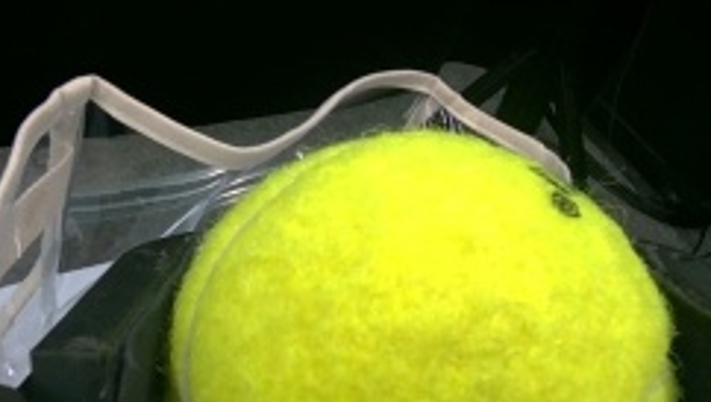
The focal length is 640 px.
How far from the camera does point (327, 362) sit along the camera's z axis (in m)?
0.07

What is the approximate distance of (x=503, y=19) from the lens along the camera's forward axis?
1.54 m

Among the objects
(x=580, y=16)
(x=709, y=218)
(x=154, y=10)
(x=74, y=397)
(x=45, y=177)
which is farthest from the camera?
(x=709, y=218)

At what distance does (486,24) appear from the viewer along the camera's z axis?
1.58m

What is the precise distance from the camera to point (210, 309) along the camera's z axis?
0.07 meters

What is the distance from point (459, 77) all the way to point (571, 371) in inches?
63.19

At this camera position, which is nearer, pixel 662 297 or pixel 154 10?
pixel 662 297

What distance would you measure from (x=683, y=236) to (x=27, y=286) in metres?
1.54

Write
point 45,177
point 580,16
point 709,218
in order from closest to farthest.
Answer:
point 45,177 < point 580,16 < point 709,218

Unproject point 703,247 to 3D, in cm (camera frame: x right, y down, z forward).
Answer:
(82.6, 11.2, 151.1)

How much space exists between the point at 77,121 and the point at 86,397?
209mm

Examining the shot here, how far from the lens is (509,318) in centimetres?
6.6

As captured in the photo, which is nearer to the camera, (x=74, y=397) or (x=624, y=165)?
(x=74, y=397)

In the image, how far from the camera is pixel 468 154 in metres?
0.08

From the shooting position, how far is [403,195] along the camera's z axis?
7.4cm

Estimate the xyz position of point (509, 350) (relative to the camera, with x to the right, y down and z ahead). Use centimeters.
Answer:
(1.6, 1.5, 6.5)

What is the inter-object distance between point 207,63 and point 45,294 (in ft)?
3.26

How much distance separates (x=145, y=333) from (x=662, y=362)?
0.199 feet

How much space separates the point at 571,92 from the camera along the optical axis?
1454mm

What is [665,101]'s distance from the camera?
1.48m

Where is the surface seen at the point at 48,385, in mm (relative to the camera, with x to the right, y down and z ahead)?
(-33, 20, 66)

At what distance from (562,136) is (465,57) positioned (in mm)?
342

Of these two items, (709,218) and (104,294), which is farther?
(709,218)
